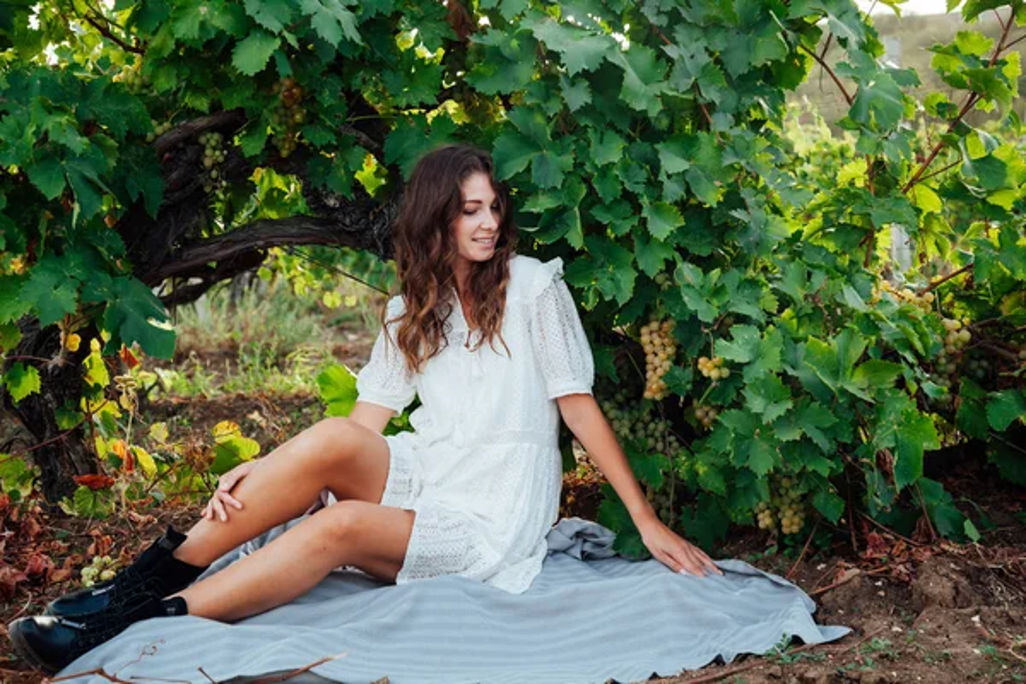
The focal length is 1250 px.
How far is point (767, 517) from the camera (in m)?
3.119
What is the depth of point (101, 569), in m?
3.439
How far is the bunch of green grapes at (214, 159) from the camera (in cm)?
352.1
